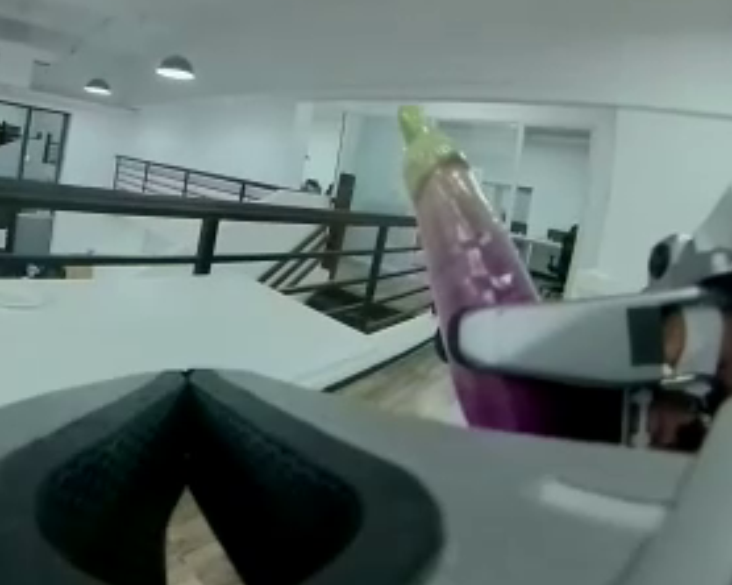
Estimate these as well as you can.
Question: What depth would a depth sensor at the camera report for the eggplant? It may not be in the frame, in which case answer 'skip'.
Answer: ~19 cm.

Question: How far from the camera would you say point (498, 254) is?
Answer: ~20 cm.

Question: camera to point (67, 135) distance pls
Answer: ~494 cm.

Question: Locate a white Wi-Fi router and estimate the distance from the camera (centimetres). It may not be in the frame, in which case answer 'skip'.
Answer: skip

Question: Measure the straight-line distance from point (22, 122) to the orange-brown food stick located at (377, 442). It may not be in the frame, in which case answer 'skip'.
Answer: skip

